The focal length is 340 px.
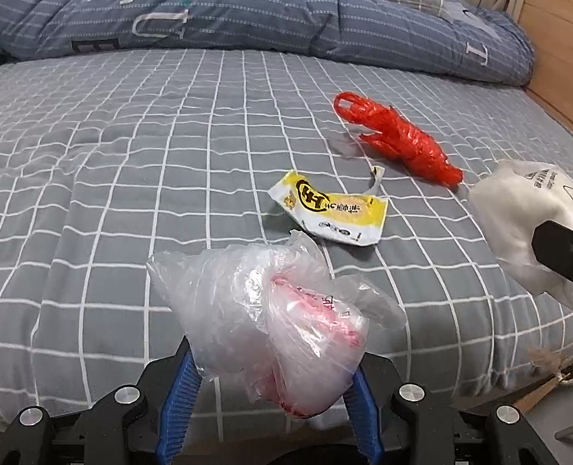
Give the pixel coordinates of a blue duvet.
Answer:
(249,20)

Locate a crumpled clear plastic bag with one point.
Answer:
[271, 314]

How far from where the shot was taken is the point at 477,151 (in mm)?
520

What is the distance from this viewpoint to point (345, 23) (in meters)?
0.771

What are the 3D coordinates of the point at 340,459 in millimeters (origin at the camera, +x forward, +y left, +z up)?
(408, -84, -332)

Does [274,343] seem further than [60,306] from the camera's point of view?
No

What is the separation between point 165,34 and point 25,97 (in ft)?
1.316

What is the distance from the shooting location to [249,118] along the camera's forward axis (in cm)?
46.4

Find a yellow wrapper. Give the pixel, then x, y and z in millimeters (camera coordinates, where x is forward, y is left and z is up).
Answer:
[331, 211], at (310, -42, 20)

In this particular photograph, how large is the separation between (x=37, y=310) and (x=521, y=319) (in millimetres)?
435

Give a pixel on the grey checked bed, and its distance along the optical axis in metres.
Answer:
(80, 200), 0.282 metres

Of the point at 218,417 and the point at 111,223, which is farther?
the point at 111,223

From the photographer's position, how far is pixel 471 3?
106.7 cm

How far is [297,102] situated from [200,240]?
0.362 m

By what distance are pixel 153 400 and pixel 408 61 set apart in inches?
41.24

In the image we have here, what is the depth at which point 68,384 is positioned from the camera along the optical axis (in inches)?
7.16

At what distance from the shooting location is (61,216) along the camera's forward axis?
264 mm

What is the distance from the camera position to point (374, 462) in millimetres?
62

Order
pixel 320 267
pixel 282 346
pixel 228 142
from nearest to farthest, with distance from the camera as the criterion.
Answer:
1. pixel 282 346
2. pixel 320 267
3. pixel 228 142

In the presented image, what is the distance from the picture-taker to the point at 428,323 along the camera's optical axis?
0.796 feet

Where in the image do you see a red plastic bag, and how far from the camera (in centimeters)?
(402, 143), 38.7 centimeters

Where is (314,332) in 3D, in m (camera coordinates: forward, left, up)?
(0.088, -0.008, -0.027)
